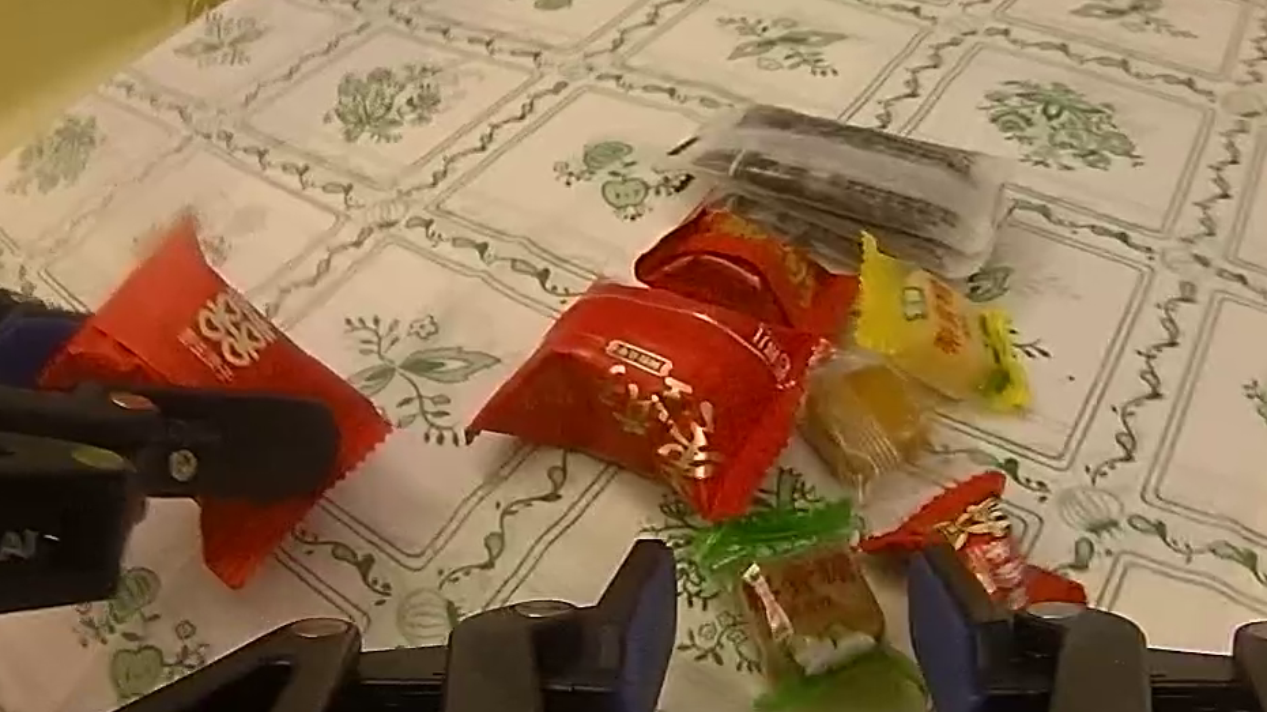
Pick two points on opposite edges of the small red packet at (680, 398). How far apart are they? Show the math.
True span ≈ 5.2 cm
Opposite edges: (536, 349), (789, 436)
Span in pixels = √((789 − 536)² + (436 − 349)²) = 268 px
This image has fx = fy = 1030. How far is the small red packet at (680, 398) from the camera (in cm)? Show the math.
Distance = focal length × true span ÷ span in pixels = 1030 × 5.2 ÷ 268 = 20.0 cm
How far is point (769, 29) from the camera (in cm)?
34.4
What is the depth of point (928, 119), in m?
0.303
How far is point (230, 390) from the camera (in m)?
0.151
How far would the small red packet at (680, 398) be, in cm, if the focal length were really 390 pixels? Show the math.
Distance = focal length × true span ÷ span in pixels = 390 × 5.2 ÷ 268 = 7.6 cm
